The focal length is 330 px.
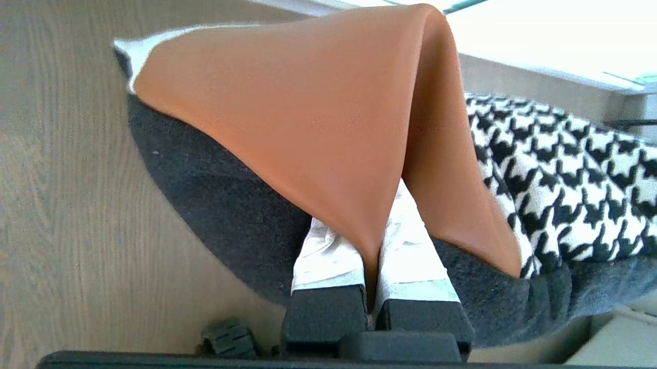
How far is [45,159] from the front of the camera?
1.326 ft

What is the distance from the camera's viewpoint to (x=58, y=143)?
40.7cm

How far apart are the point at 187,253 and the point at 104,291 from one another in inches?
4.65

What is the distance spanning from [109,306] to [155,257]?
0.294 ft

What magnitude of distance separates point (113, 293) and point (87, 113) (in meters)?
0.253

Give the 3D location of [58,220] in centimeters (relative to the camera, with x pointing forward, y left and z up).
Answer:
(42.4, 34.6, -3.8)

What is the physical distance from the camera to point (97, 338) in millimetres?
474

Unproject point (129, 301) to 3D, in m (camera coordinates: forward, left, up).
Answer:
(0.489, 0.295, -0.164)

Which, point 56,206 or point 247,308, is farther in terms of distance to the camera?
point 247,308

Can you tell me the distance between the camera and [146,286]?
1.638 ft

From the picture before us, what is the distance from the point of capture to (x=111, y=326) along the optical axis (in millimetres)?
481

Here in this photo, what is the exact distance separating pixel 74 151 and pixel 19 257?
0.146 metres

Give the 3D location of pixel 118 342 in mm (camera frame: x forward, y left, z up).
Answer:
(491, 312, -226)

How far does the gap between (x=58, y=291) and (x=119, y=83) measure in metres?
0.287

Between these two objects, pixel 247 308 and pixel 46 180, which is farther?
pixel 247 308

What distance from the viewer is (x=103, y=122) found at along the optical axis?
430mm

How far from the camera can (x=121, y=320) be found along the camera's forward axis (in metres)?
0.488

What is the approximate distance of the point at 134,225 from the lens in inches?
18.69

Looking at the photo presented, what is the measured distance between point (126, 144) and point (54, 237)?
147 millimetres

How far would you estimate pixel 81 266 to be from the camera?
0.447 m
